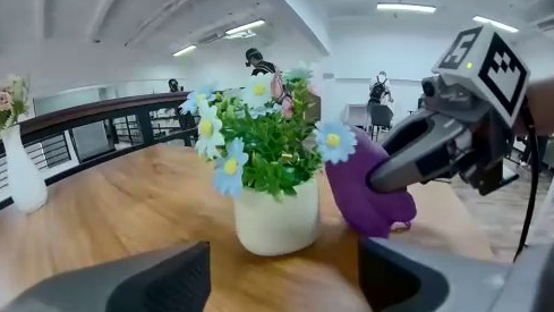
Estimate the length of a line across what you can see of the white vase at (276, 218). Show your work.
Real size ≈ 8.4 cm
Edge pixels: (236, 225), (317, 212)
Size in pixels = √((317 − 236)² + (225 − 212)²) = 82 px
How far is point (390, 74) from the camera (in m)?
3.733
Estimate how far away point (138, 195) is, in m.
0.268
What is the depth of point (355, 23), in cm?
359.6
